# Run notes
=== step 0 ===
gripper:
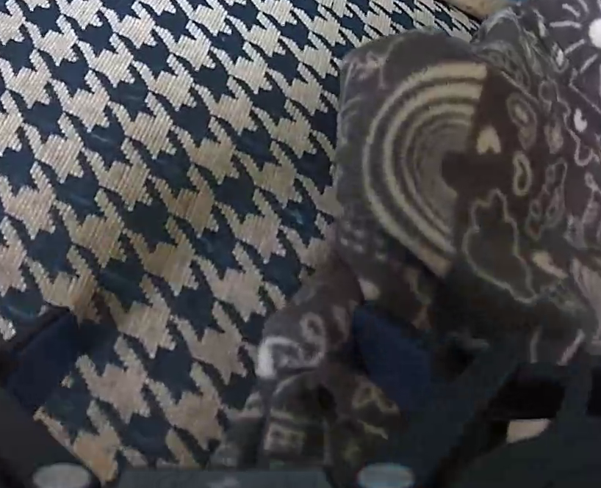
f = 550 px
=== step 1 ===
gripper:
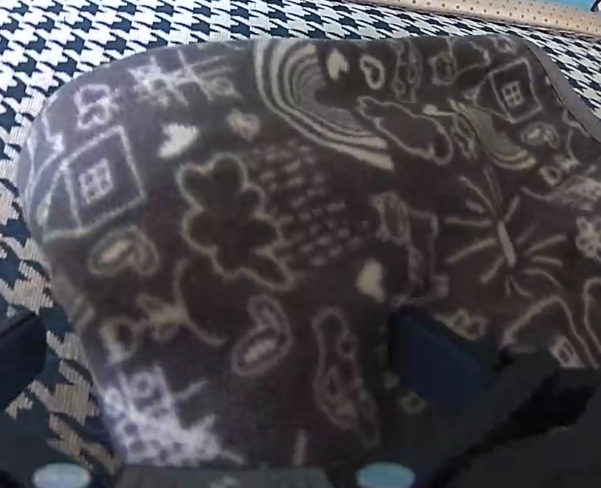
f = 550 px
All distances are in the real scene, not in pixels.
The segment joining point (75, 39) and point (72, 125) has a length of 0.207 m.
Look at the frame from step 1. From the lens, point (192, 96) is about 0.134 m away.
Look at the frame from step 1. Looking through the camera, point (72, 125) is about 0.124 m away.
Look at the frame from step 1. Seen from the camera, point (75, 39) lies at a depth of 0.292 m.
